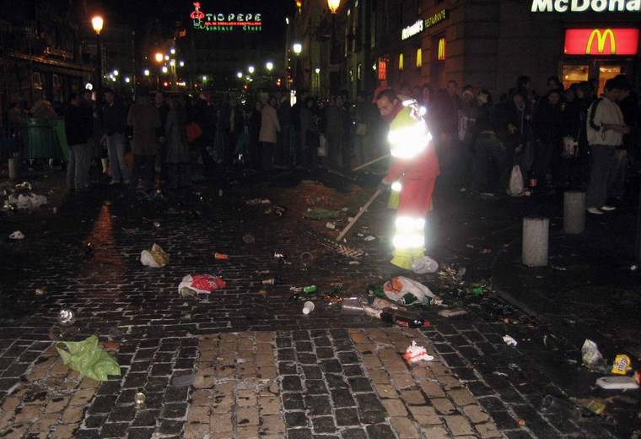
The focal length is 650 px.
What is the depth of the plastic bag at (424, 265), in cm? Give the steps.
Opposite edges: (410, 267), (438, 264)
Physical size ≈ 31.3 cm
Apparent size = √((438 − 410)² + (267 − 264)²) = 28 px
Depth = focal length × physical size / apparent size = 650 × 31.3 / 28 = 726.6 cm
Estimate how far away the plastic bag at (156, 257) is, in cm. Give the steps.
Opposite edges: (140, 257), (168, 257)
Physical size ≈ 34.1 cm
Apparent size = 168 − 140 = 28 px
Depth = focal length × physical size / apparent size = 650 × 34.1 / 28 = 791.6 cm
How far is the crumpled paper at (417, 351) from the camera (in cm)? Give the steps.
Opposite edges: (410, 343), (432, 360)
Physical size ≈ 21.1 cm
Apparent size = √((432 − 410)² + (360 − 343)²) = 28 px
Depth = focal length × physical size / apparent size = 650 × 21.1 / 28 = 489.8 cm
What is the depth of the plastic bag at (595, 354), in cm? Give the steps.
Opposite edges: (585, 339), (604, 372)
Physical size ≈ 27.9 cm
Apparent size = √((604 − 585)² + (372 − 339)²) = 38 px
Depth = focal length × physical size / apparent size = 650 × 27.9 / 38 = 477.2 cm
